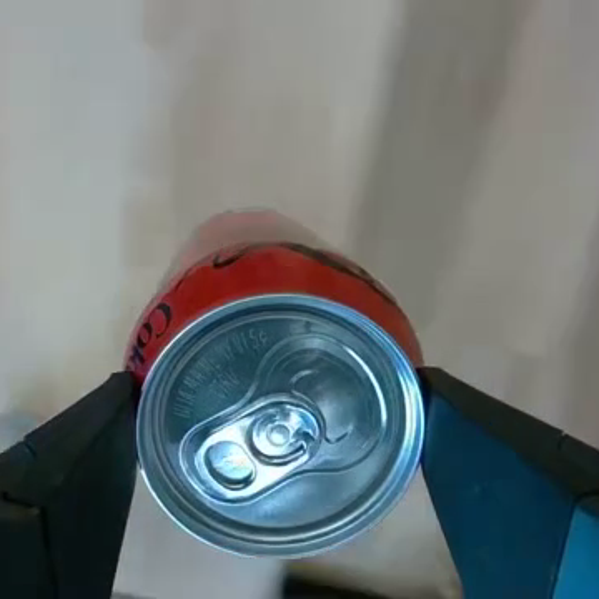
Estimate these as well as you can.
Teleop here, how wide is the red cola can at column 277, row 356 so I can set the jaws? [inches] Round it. About 2 inches, judging by the image.
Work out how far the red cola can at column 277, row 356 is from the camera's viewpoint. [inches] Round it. Estimated at 4 inches.
